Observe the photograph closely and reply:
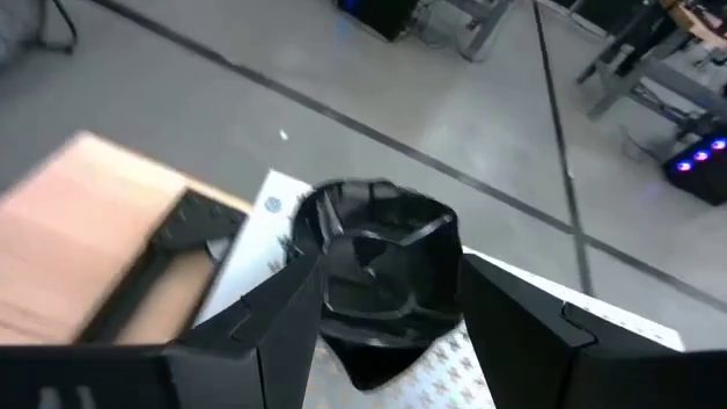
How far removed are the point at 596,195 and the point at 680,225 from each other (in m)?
0.726

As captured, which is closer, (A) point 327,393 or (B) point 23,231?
(A) point 327,393

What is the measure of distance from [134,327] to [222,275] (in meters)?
0.144

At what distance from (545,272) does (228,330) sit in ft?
6.290

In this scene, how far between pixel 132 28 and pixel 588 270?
8.037ft

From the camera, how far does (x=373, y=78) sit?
7.077ft

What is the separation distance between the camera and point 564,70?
337.5 cm

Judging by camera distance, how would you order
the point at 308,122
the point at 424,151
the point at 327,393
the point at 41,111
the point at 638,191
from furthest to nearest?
the point at 638,191, the point at 424,151, the point at 308,122, the point at 41,111, the point at 327,393

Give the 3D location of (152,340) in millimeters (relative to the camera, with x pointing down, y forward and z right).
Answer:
(99, 270, -154)

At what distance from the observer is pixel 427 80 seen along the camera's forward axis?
7.782ft

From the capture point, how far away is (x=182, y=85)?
1.584 metres

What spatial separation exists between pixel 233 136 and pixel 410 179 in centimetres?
80.5

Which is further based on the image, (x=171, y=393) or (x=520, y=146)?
(x=520, y=146)

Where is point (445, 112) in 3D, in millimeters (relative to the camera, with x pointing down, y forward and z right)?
(-542, 2221, 483)

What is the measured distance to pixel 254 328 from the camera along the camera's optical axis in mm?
62

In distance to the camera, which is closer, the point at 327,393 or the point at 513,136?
the point at 327,393

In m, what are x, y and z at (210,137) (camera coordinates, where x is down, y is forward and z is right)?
(-0.265, 1.475, -0.605)

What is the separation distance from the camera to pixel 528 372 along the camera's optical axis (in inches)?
2.81

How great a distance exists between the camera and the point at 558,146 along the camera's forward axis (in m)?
2.511

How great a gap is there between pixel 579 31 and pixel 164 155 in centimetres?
470.1

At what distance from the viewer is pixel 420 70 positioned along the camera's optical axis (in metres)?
2.409

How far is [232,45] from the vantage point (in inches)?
73.09

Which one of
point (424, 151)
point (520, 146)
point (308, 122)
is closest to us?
point (308, 122)
